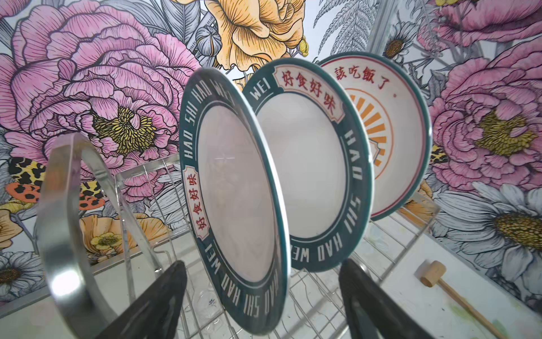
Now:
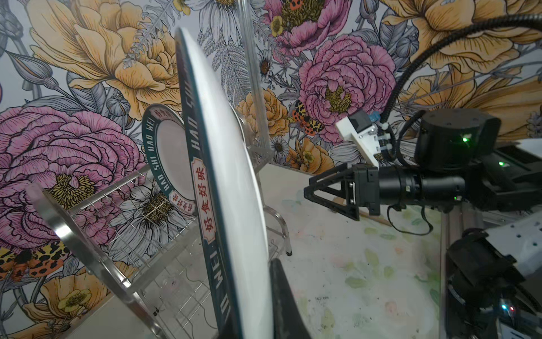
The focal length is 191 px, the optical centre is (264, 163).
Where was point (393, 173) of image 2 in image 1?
moved
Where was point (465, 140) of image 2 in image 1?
moved
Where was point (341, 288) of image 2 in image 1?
out of view
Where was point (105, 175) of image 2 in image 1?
[169, 124]
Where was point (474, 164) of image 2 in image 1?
moved
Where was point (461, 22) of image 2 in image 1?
out of view
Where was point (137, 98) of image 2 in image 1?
[233, 38]
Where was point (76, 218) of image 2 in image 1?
[127, 162]
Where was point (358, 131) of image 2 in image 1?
moved
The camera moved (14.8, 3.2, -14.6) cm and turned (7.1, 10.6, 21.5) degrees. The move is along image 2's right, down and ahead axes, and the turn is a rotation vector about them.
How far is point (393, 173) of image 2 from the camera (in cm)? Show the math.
Same point in image 1: it moved, so can't triangulate
Depth ~ 27.6 cm
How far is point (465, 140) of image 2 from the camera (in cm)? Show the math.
Same point in image 1: it moved, so can't triangulate
Depth ~ 21.6 cm
